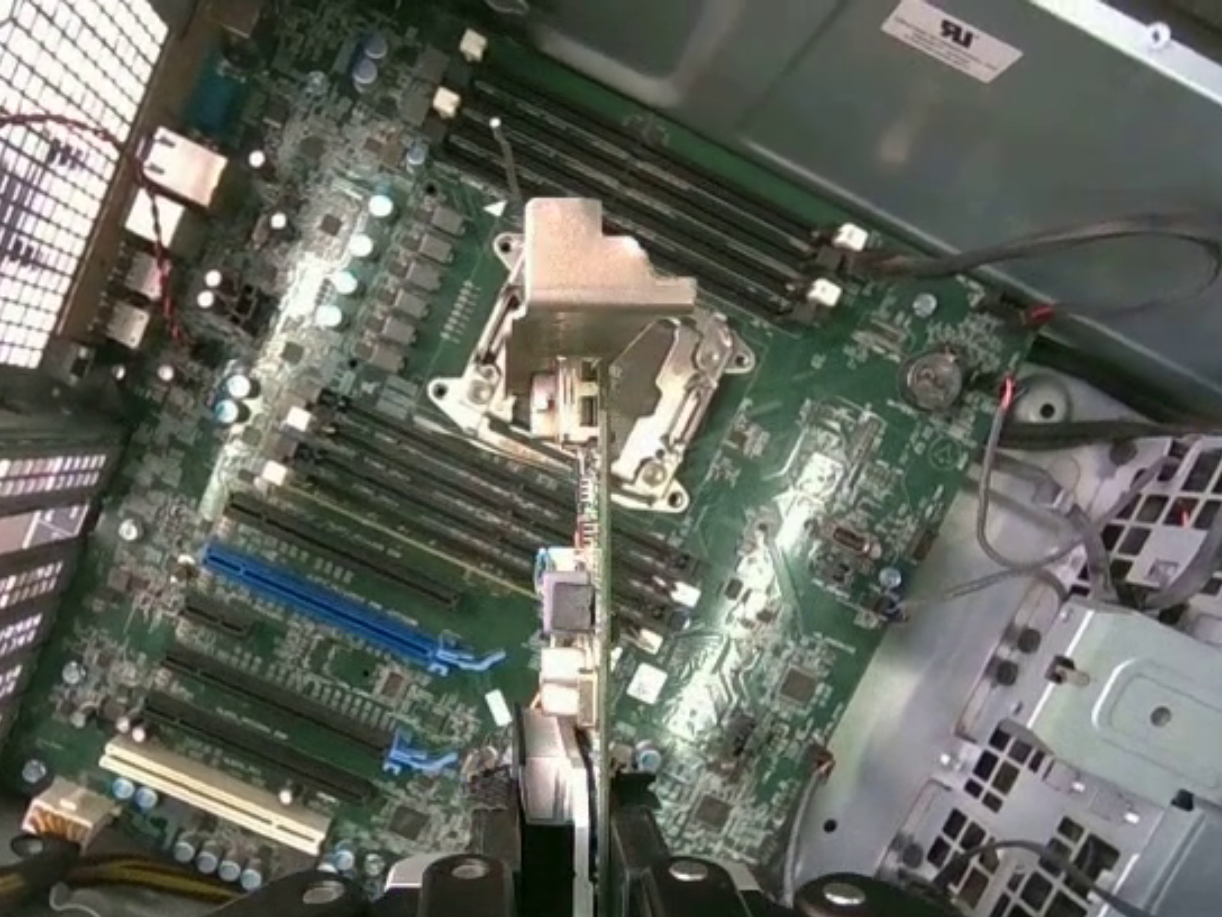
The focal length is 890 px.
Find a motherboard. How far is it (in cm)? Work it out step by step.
Location: (295, 664)
Endpoints: (111, 344), (855, 689)
Apparent size = √((855 - 111)² + (689 - 344)²) = 820 px
Actual size ≈ 30.0 cm
Distance from the camera = focal length × actual size / apparent size = 890 × 30.0 / 820 = 32.6 cm
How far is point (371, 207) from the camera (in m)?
0.304
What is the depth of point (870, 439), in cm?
32.5
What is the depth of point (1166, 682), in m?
0.257
